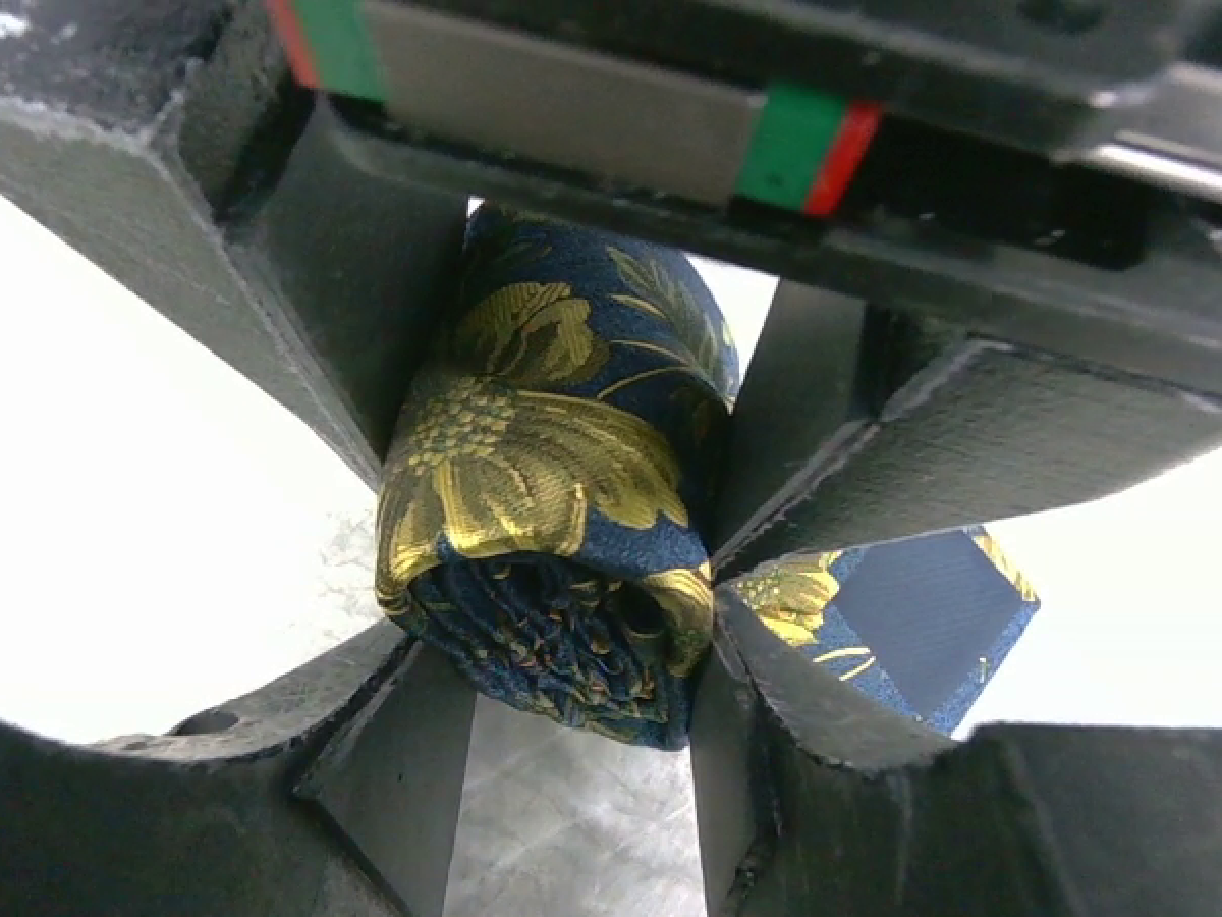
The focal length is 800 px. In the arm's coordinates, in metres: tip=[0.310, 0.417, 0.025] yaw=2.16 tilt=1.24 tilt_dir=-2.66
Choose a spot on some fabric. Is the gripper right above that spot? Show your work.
Fabric: pixel (554, 455)
Spot straight below the gripper: (580, 582)
Error right in the image ≈ -0.020 m
Error up in the image ≈ -0.002 m
Image right, in the arm's axes = (cos(yaw), sin(yaw)) = (cos(2.16), sin(2.16)) = (-0.556, 0.831)
Image up, in the arm's axes = (-sin(yaw), cos(yaw)) = (-0.831, -0.556)
Move = error right × image right + error up × image up = -0.020 × (-0.556, 0.831) + (-0.002) × (-0.831, -0.556) = (0.013, -0.016) m
New position = tip + move = (0.310, 0.417) + (0.013, -0.016) = (0.323, 0.401) m
Distance to move = √(0.013² + (-0.016)²) = 0.021 m
Lined up (within 0.02 m)? 0.021 ≥ 0.02, so no
